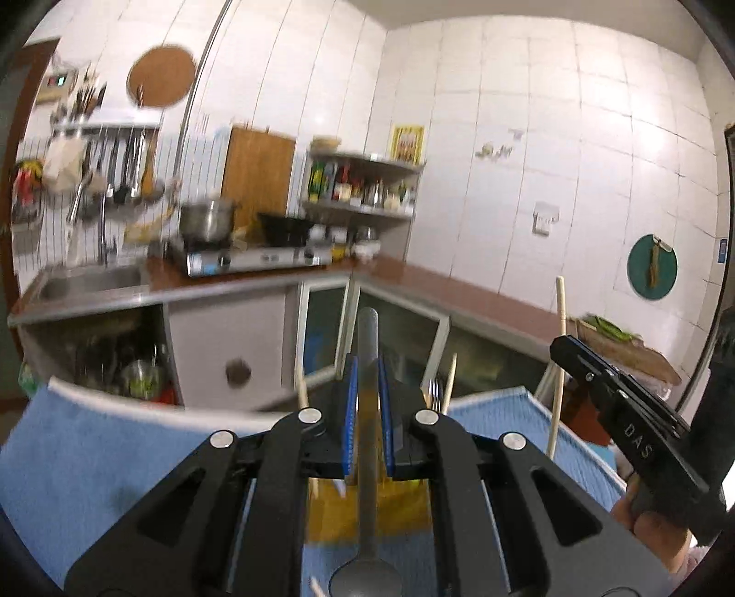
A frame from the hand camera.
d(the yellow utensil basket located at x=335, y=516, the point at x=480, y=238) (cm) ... 161.6
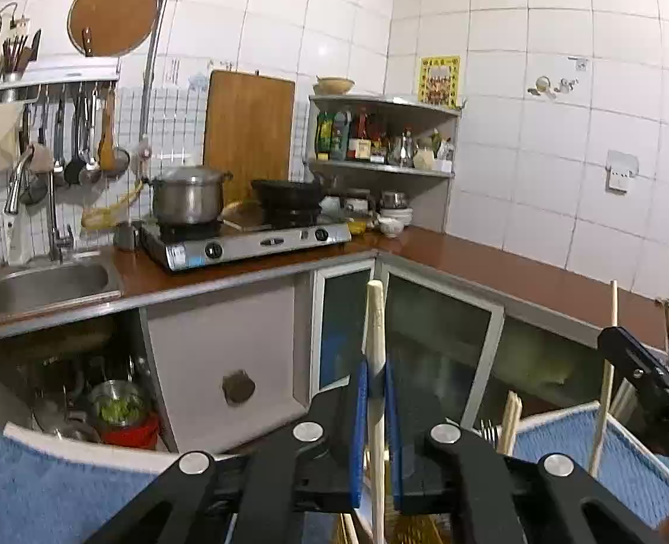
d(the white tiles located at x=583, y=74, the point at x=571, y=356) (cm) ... 119.9
